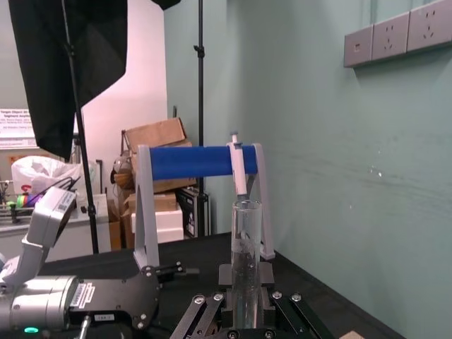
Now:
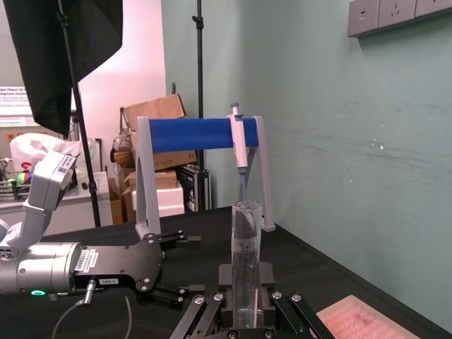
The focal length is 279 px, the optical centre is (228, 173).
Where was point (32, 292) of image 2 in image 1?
[25, 330]
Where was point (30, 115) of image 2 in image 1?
[33, 138]
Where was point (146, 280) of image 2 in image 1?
[142, 317]
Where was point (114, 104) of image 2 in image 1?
[116, 127]
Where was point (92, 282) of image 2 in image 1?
[87, 318]
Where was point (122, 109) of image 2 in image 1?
[124, 131]
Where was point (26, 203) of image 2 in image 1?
[25, 239]
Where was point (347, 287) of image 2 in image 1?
[348, 321]
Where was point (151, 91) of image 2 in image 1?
[153, 114]
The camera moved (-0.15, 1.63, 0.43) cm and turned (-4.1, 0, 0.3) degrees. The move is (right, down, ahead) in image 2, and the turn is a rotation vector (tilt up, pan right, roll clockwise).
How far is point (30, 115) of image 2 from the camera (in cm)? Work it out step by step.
Same point in image 1: (33, 138)
Lens distortion: small
With the camera's turn undone = (33, 138) rotated by (4.1, 0, -0.3) degrees = (31, 119)
Disparity in y = 119 − 115 = 4 px, too small to triangulate
Depth by eye ≈ 229.5 cm
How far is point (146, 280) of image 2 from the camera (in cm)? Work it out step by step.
Same point in image 1: (142, 317)
Lens distortion: small
With the camera's turn undone = (142, 317) rotated by (4.1, 0, -0.3) degrees = (146, 293)
Disparity in y = 293 − 280 = 13 px
Pixels from centre = 293 − 173 = 120 px
Depth = (focal length × move down − pixels from centre × move ahead) ÷ disparity = (279 × 1.63 − 120 × 0.43) ÷ 13 = (454.77 − 51.6) ÷ 13 = 403.17 ÷ 13 = 31.0 cm
